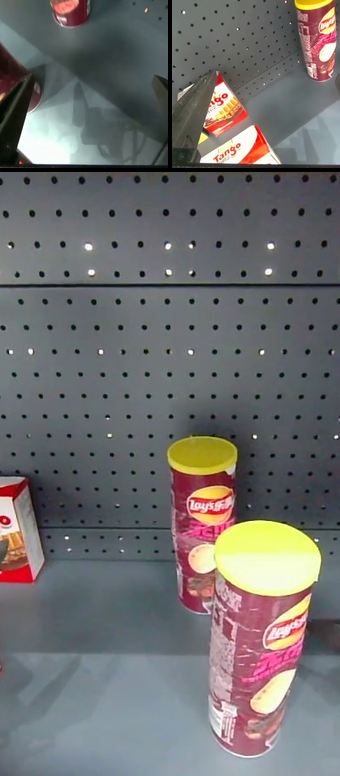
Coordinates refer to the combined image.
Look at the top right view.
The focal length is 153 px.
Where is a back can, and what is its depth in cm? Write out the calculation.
Pixel: (317, 39)
Edges: (300, 41), (336, 39)
Apparent size = sqrt((336 - 300)**2 + (41 - 39)**2) = 36 px
Real size ~ 7.5 cm
Depth = focal length * real size / apparent size = 153 * 7.5 / 36 = 31.9 cm
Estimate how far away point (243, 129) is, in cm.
37.1
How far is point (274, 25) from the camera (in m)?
0.353
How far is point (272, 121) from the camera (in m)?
0.363
